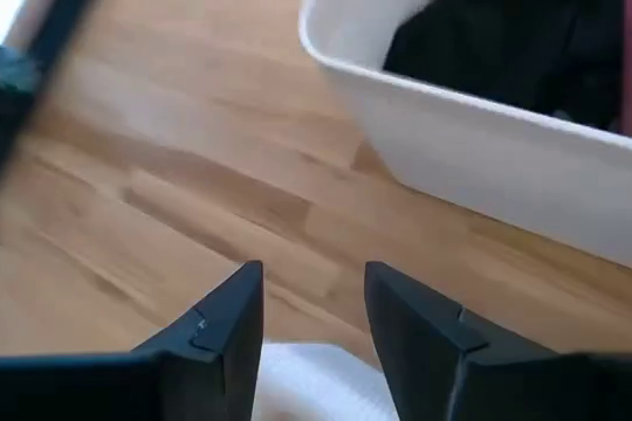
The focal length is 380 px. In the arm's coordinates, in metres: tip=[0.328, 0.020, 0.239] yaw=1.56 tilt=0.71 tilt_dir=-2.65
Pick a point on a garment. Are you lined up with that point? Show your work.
Garment: at (528, 53)
Going straight down, the gripper lands at: (407, 297)
Gap right in the image ≈ 0.085 m
Gap up in the image ≈ 0.122 m
Image right, in the arm's axes = (cos(yaw), sin(yaw)) = (cos(1.56), sin(1.56)) = (0.011, 1.000)
Image up, in the arm's axes = (-sin(yaw), cos(yaw)) = (-1.000, 0.011)
Move = gap right × image right + gap up × image up = 0.085 × (0.011, 1.000) + 0.122 × (-1.000, 0.011) = (-0.121, 0.086) m
Target = tip + move = (0.328, 0.020) + (-0.121, 0.086) = (0.207, 0.106) m
Length of the move = √((-0.121)² + 0.086²) = 0.148 m
Lined up (within 0.02 m)? 0.148 ≥ 0.02, so no
